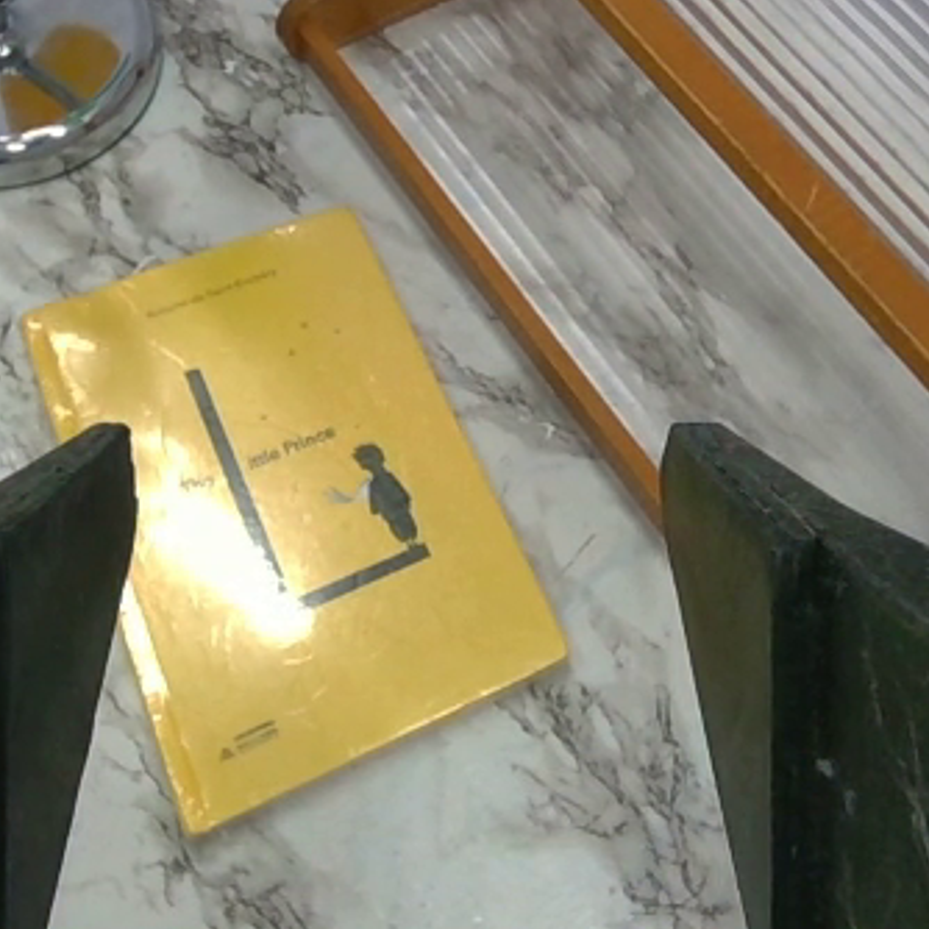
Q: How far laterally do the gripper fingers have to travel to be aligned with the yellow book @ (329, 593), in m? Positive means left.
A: +0.037
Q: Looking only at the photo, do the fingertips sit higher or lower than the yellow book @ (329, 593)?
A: higher
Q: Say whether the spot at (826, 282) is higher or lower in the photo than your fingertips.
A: higher
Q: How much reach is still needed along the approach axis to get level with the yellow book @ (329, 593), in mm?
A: 98
